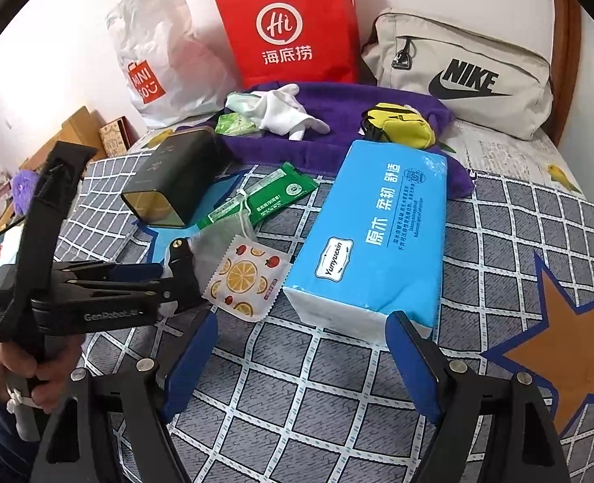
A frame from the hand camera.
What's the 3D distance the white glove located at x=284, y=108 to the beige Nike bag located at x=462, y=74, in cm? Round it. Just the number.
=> 28
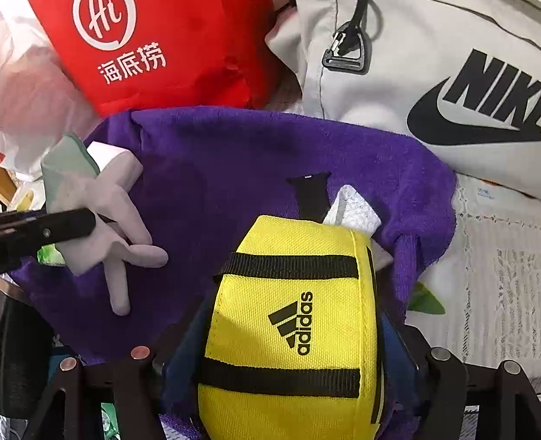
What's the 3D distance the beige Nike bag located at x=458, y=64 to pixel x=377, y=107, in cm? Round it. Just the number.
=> 7
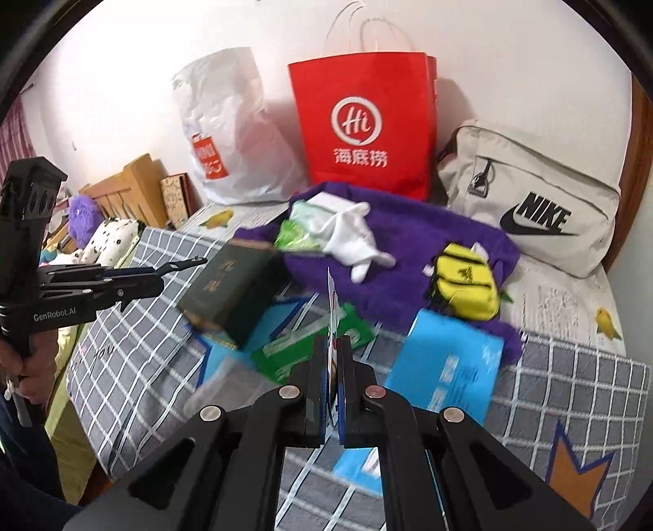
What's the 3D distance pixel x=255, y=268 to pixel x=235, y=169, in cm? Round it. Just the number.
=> 25
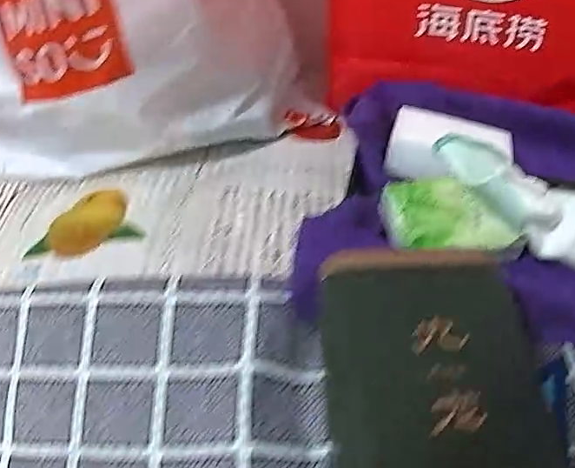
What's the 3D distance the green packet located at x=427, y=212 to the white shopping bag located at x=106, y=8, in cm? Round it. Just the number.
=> 22
